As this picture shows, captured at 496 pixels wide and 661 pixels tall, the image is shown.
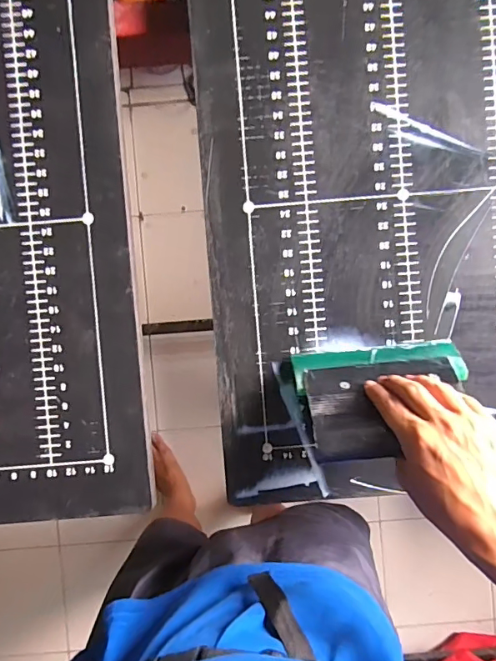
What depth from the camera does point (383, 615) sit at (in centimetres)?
48.7

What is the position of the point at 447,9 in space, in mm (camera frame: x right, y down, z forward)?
(205, -323, 507)

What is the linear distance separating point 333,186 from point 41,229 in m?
0.304

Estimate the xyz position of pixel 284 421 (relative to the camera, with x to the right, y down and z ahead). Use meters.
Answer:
(0.039, 0.096, 0.481)

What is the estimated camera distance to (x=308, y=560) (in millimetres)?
526

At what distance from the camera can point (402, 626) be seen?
4.276 ft

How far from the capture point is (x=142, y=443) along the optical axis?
48.8 centimetres

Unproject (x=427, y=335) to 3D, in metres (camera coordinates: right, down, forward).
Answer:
(0.186, 0.007, 0.480)

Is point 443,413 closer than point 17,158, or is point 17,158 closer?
point 443,413

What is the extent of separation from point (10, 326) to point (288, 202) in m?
0.314

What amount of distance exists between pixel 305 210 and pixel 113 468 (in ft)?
1.093

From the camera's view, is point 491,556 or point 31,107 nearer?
point 491,556

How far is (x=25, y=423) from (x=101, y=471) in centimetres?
9.3

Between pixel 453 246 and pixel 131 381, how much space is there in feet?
1.185

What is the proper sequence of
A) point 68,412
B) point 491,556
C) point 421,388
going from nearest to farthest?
point 491,556 < point 421,388 < point 68,412

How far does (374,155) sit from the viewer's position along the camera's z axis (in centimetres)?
49.9

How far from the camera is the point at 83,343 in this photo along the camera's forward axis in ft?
1.640

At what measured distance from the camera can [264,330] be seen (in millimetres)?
492

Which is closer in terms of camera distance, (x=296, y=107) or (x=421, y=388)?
(x=421, y=388)

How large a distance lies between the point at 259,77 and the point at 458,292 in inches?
11.85

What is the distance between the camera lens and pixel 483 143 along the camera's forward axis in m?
0.492

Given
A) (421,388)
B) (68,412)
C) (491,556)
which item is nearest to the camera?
(491,556)

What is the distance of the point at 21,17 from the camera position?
0.531 metres
